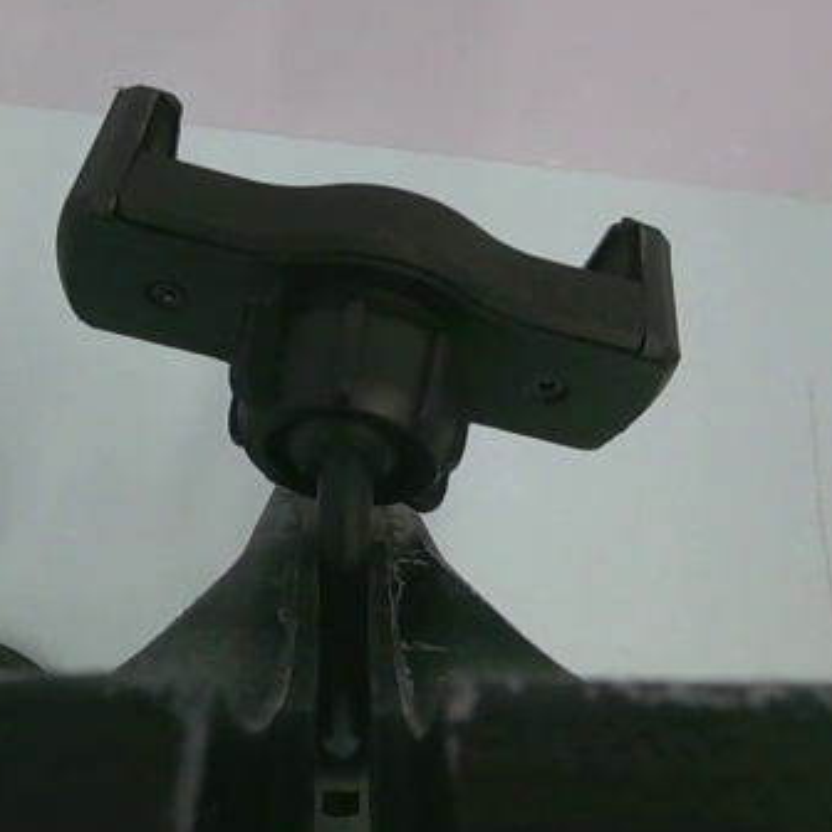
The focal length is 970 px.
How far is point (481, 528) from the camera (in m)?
0.318
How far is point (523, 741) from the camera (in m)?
0.032
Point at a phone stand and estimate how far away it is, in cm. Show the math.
Position in the image: (367, 286)
Edges: (58, 244), (647, 408)
Size in pixels = sqrt((647 - 58)^2 + (408 - 244)^2) = 611 px
Real size: about 7.9 cm
Distance = focal length * real size / size in pixels = 970 * 7.9 / 611 = 12.5 cm
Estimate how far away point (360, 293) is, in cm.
11.9
